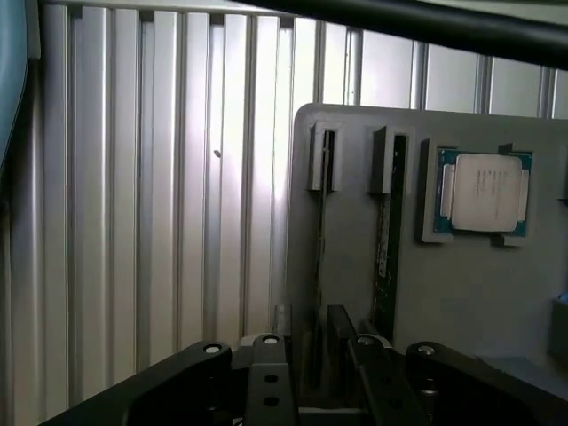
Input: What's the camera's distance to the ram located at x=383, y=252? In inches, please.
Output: about 7.6 in
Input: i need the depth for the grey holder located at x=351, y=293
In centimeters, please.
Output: about 20.4 cm
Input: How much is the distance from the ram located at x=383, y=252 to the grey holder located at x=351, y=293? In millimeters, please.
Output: about 31 mm
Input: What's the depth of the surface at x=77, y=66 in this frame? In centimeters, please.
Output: about 20.1 cm
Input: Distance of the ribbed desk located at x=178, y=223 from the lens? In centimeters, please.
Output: about 20.9 cm
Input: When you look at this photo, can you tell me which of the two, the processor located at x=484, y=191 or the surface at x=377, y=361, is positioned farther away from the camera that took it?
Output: the processor located at x=484, y=191
